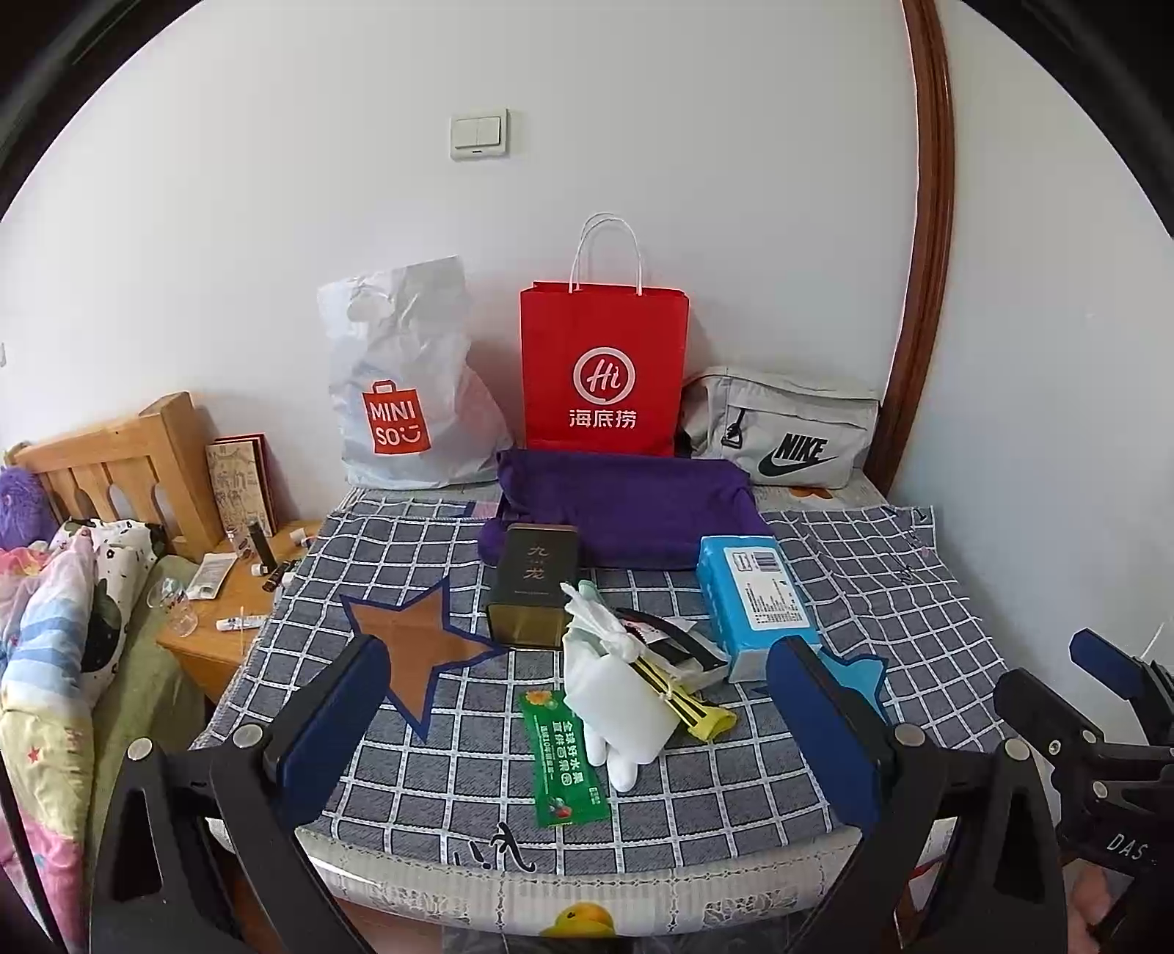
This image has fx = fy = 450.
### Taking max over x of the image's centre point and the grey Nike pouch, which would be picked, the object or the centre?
The object

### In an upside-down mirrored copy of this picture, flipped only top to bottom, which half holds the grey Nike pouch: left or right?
Right

